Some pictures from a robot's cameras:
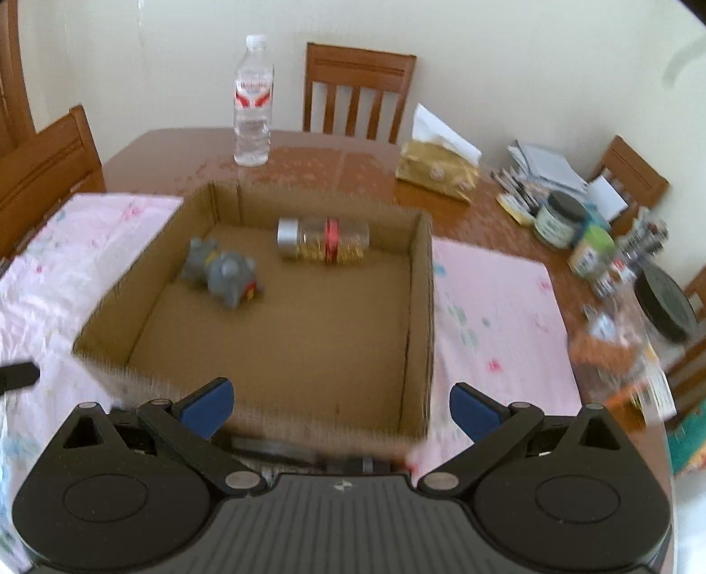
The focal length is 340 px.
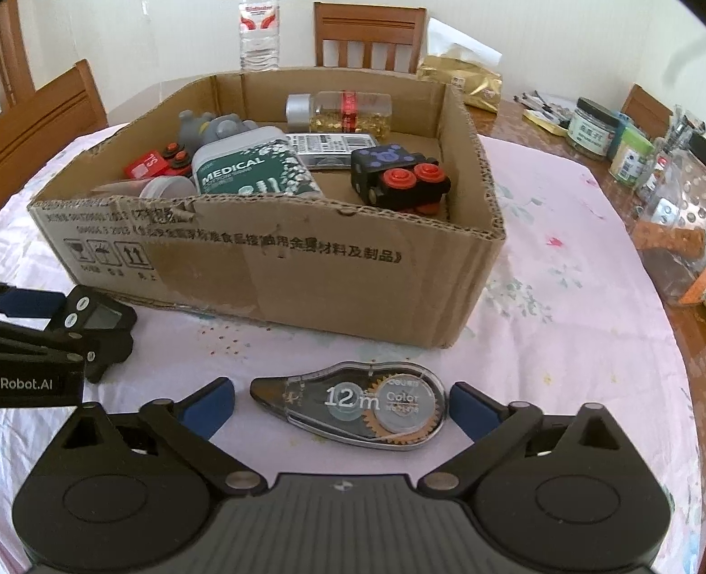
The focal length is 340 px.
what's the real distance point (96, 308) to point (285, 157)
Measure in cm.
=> Measured point to point, point (96, 308) and point (285, 157) are 14.5 centimetres apart.
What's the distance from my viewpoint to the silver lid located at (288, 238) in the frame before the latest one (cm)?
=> The distance between the lens and the silver lid located at (288, 238) in the frame before the latest one is 32.1 centimetres.
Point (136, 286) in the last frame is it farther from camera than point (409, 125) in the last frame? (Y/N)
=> N
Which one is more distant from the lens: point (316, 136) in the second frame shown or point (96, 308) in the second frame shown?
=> Between point (316, 136) in the second frame shown and point (96, 308) in the second frame shown, the greater distance from the camera belongs to point (316, 136) in the second frame shown.
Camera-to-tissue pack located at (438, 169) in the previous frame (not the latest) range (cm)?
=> From the lens, the tissue pack located at (438, 169) in the previous frame (not the latest) is about 49.0 centimetres away.
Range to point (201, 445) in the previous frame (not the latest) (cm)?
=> Looking through the camera, point (201, 445) in the previous frame (not the latest) is about 6.3 centimetres away.
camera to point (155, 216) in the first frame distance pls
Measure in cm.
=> The distance from the camera to point (155, 216) in the first frame is 38.8 centimetres.
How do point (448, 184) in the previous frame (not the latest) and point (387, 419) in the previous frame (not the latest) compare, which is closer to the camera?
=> Checking point (448, 184) in the previous frame (not the latest) against point (387, 419) in the previous frame (not the latest), the one with less depth is point (387, 419) in the previous frame (not the latest).
